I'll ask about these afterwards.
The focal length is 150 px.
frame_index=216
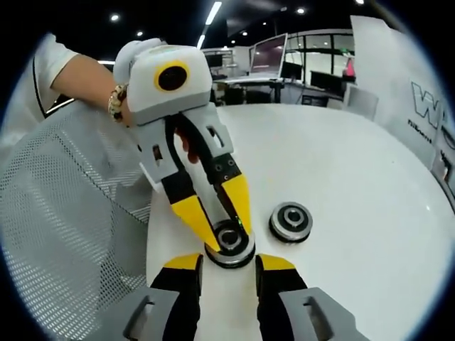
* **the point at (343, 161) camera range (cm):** 23
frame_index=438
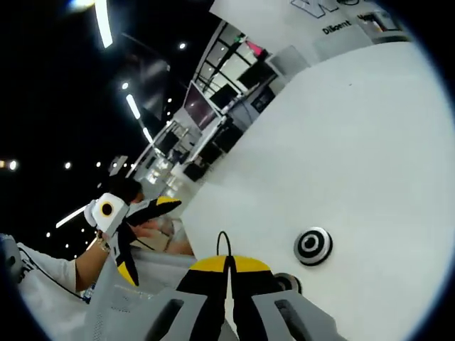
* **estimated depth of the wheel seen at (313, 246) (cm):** 13
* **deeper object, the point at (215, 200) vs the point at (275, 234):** point at (215, 200)
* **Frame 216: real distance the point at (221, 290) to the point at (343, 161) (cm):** 30
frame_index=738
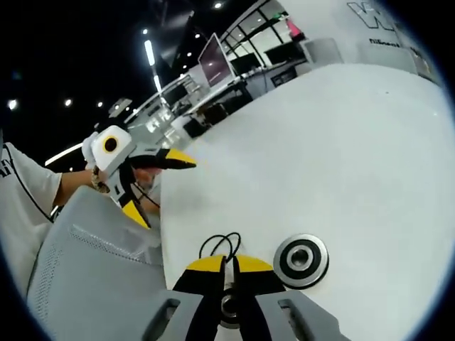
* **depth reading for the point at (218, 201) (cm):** 22
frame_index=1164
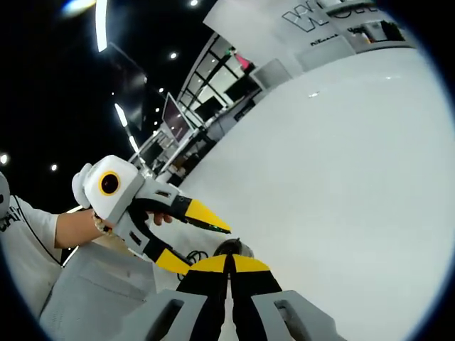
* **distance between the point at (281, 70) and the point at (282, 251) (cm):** 180
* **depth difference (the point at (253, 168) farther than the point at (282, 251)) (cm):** 15
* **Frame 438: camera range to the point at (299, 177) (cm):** 24
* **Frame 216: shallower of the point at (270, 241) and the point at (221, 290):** point at (221, 290)
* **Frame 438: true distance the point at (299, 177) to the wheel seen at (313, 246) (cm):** 14
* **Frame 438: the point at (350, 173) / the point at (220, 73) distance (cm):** 418
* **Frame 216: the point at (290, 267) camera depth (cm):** 8
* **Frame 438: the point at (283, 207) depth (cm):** 22
